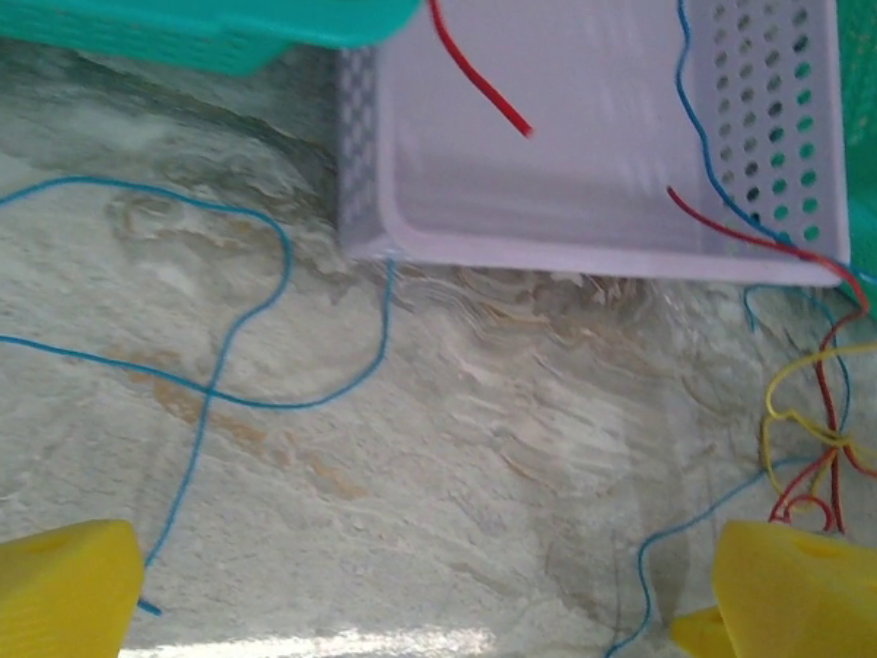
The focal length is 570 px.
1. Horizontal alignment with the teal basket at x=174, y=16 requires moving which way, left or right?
Should be left.
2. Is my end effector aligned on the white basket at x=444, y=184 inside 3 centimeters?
Yes
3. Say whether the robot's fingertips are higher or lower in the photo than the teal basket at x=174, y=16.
The robot's fingertips are lower in the photo.
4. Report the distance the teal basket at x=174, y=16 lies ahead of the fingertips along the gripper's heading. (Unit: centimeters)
About 9.4 centimeters.
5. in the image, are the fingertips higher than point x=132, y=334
No.
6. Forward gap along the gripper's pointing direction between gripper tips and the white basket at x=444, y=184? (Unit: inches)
8.8 inches or so.
